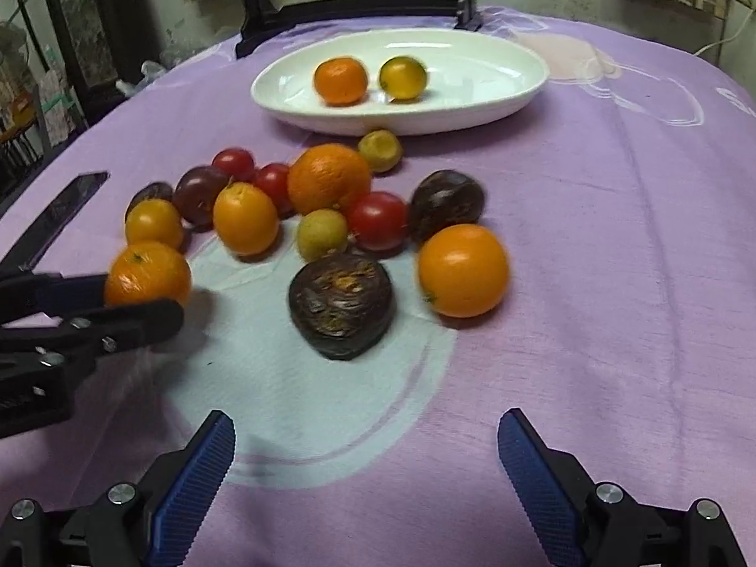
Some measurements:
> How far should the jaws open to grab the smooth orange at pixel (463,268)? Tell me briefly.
Maybe 36 millimeters.
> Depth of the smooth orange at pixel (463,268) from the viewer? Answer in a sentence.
I'd say 140 millimeters.
